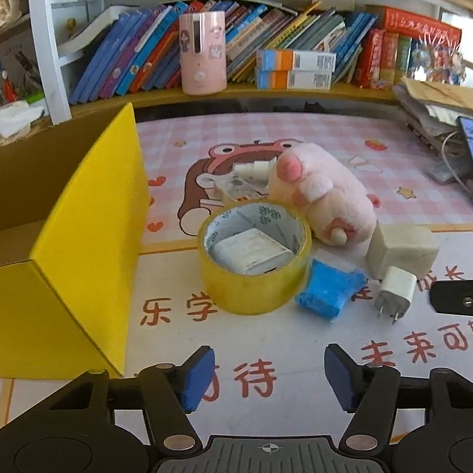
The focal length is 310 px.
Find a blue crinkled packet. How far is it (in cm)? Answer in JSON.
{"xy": [329, 291], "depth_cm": 22.6}
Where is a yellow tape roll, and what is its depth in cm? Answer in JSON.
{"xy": [255, 260], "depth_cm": 21.8}
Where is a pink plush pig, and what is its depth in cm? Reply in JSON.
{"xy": [321, 193], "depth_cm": 24.4}
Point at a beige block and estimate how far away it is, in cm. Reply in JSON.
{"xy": [402, 247], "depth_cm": 23.1}
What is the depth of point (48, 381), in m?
0.180
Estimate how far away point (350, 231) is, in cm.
25.5
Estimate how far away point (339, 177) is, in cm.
25.3
